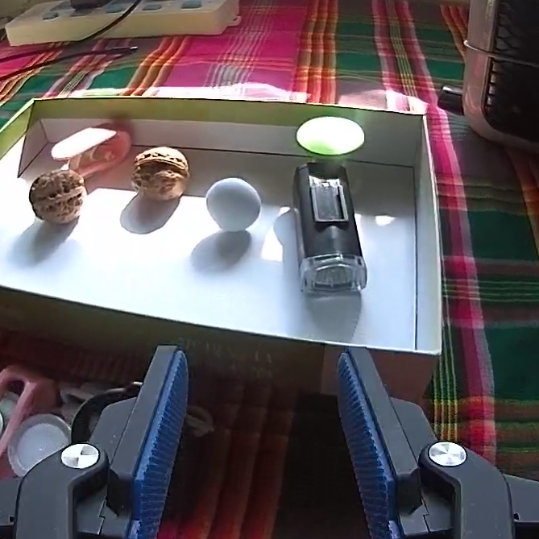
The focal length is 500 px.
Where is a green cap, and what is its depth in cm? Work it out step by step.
Pixel: (330, 137)
Endpoints: (296, 136), (364, 136)
Apparent span = 364 - 296 = 68 px
True span ≈ 3.4 cm
Distance from the camera = focal length · true span / apparent span = 500 · 3.4 / 68 = 25.0 cm
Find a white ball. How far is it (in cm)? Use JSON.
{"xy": [232, 202], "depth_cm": 22.7}
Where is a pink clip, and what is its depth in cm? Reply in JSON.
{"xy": [93, 147], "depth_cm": 26.5}
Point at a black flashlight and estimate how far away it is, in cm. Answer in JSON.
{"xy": [326, 220], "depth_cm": 20.7}
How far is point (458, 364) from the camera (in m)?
0.181
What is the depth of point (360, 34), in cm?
42.0
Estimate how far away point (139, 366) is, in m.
0.189
